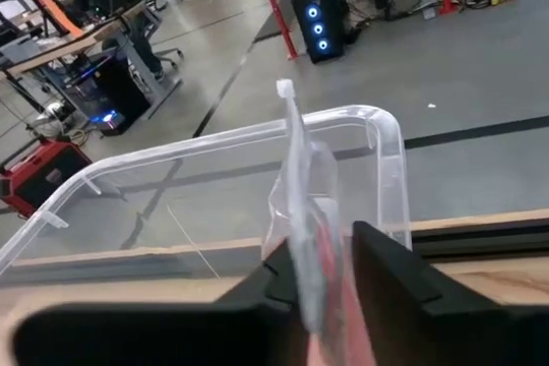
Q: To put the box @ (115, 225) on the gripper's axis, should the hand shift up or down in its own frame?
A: down
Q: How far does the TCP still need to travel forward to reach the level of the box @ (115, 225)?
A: approx. 16.0 cm
